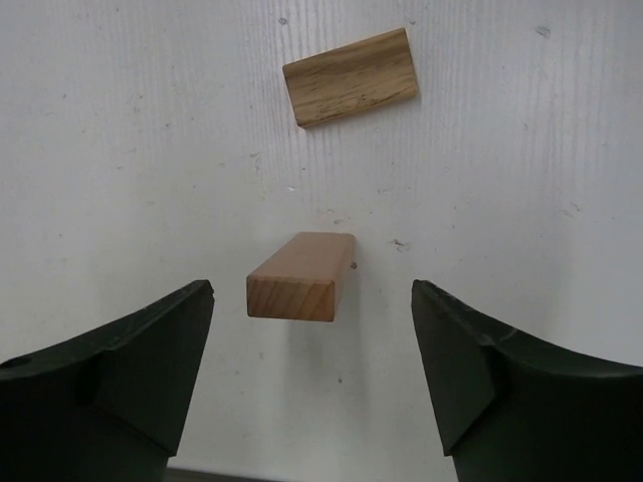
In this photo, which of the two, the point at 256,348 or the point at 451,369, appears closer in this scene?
the point at 451,369

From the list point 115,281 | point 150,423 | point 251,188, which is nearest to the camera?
point 150,423

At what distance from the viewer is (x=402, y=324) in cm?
21.7

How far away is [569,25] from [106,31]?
9.05 inches

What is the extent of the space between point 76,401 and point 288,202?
0.500 ft

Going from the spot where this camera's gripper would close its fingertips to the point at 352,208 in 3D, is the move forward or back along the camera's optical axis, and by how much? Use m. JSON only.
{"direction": "forward", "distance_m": 0.058}

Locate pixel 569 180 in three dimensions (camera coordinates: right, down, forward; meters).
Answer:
(0.119, -0.032, 0.190)

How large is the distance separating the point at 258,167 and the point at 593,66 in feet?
0.548

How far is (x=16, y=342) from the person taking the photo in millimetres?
257

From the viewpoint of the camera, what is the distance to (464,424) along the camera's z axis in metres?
0.096

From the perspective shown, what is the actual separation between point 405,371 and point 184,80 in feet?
0.654

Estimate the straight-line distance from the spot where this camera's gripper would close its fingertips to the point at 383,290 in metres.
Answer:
0.076

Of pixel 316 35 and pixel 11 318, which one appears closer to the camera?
pixel 316 35

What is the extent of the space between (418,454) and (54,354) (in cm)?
21.3

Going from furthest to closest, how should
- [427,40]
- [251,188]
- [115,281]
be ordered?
[115,281], [251,188], [427,40]

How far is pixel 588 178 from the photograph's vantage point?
189 mm

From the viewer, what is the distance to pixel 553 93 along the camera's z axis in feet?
0.602

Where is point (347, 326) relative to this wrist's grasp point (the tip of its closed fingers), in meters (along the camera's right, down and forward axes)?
(0.019, 0.029, 0.072)

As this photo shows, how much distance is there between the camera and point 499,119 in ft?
0.620

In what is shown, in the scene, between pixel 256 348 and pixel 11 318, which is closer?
pixel 256 348

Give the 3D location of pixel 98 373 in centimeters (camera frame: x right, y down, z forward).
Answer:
(-4.5, 2.5, 7.8)

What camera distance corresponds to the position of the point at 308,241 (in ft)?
0.620

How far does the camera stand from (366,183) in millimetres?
204

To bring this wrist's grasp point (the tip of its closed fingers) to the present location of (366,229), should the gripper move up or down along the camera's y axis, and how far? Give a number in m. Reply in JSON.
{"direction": "up", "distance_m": 0.025}

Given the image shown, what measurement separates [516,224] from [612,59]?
8.4cm

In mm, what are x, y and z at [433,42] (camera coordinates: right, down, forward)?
(52, -98, 186)

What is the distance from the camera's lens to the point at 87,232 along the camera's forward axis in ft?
0.763
